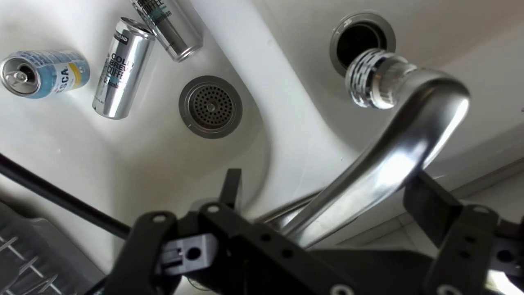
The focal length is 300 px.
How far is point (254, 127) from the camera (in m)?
0.546
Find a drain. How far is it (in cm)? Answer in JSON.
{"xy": [355, 41], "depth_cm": 54.5}
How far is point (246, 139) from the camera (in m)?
0.554
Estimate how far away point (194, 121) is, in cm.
55.2
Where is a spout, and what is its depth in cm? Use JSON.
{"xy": [380, 172], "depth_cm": 15.9}
